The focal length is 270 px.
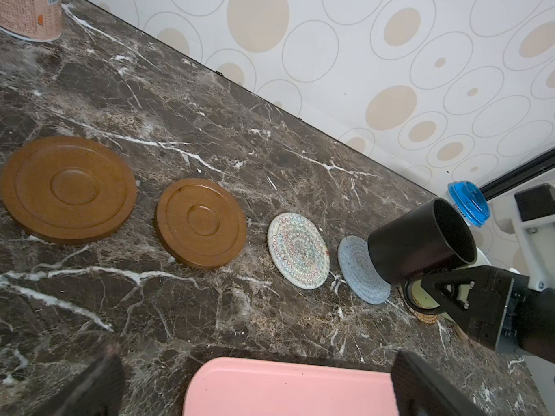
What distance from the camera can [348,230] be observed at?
1.579ft

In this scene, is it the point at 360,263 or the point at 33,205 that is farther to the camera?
the point at 360,263

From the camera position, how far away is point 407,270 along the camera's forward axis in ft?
1.164

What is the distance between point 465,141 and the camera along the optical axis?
703 mm

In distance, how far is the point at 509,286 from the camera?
0.247m

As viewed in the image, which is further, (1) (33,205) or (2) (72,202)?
(2) (72,202)

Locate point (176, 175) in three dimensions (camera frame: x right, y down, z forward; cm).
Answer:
(-12.6, -3.8, 33.3)

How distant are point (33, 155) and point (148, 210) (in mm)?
111

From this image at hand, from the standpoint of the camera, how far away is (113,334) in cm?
21.9

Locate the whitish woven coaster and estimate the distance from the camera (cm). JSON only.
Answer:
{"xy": [297, 249], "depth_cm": 37.9}

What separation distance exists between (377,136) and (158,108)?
51.0cm

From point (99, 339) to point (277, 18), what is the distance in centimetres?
50.0

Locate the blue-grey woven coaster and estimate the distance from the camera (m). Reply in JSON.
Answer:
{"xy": [358, 274], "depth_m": 0.429}

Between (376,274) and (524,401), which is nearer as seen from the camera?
(376,274)

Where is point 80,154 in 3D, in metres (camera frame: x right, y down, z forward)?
(-0.201, -0.051, 0.266)

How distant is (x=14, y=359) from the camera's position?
7.02 inches

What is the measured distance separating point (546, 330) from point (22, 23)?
0.582 metres

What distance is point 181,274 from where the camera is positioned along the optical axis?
277mm

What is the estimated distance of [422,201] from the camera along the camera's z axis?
2.359 ft
